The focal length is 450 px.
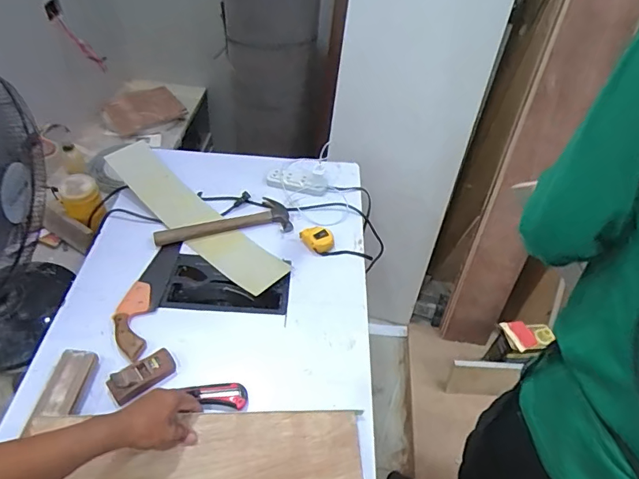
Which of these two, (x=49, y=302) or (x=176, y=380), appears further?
(x=49, y=302)

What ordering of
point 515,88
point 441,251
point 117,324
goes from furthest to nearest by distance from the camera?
point 441,251, point 515,88, point 117,324

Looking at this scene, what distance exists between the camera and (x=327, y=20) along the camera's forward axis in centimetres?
136.5

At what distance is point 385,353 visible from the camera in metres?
1.784

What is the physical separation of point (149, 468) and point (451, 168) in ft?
4.189

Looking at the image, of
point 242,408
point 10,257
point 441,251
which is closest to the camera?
point 242,408

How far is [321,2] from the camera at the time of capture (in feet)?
4.266

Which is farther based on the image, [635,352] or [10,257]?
[10,257]

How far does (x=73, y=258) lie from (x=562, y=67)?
4.435ft

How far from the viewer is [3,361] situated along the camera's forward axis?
103.7 centimetres

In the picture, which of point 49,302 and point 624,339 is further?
point 49,302

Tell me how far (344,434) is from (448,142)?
110.4cm

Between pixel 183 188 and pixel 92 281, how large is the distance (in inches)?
12.52

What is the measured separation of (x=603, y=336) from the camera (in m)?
0.531

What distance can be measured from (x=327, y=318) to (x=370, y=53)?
2.816 ft

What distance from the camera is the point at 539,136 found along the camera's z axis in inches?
48.58

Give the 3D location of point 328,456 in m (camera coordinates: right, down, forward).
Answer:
(0.015, 0.340, 0.701)

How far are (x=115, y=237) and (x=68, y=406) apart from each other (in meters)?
0.416

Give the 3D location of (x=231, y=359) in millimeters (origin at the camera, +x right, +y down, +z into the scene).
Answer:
(-166, 228, 848)

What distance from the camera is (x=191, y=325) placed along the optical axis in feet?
2.902

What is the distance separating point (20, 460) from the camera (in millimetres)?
494

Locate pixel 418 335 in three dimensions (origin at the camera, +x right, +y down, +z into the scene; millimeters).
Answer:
(407, 394, 1834)

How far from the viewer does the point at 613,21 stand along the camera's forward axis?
3.334ft
